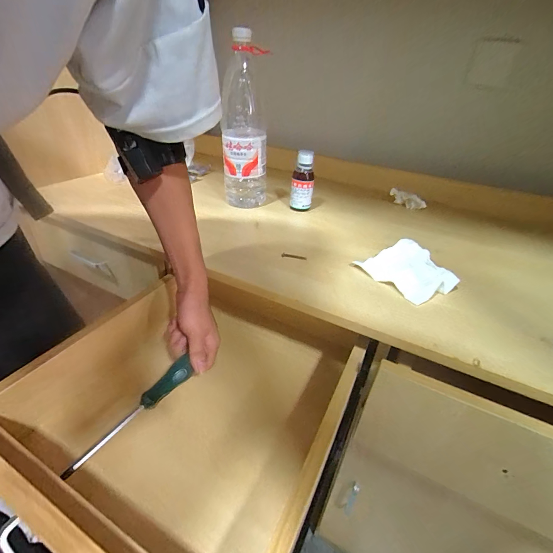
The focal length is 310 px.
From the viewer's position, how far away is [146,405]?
1.224 ft

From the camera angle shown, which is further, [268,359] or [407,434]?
[268,359]

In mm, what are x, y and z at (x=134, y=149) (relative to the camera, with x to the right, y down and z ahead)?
(-156, -140, 340)

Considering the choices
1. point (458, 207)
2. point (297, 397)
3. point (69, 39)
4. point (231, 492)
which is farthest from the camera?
point (458, 207)

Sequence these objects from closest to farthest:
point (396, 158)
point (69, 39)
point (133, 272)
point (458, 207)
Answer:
point (69, 39), point (133, 272), point (458, 207), point (396, 158)

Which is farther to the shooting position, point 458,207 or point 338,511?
point 458,207

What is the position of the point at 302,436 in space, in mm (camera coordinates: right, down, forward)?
(33, 204, 392)

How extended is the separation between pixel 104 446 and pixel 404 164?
3.223 ft

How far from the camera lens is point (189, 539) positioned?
307 mm

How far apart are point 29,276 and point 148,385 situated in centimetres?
23.2

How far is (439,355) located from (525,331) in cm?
13.2

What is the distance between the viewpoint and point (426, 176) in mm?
889

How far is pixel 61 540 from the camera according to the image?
0.210m

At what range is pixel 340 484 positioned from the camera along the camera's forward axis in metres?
0.579

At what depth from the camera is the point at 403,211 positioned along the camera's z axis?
2.380 feet

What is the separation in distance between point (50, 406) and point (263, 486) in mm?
280

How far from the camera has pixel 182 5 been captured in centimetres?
25.7

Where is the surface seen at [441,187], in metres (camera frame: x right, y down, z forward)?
(0.451, -0.242, 0.839)

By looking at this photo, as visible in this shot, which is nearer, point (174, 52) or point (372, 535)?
point (174, 52)

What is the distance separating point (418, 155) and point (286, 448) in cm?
82.1

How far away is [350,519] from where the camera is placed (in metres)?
0.636

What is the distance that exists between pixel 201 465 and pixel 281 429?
0.352ft

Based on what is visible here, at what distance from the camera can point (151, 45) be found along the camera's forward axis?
0.884ft
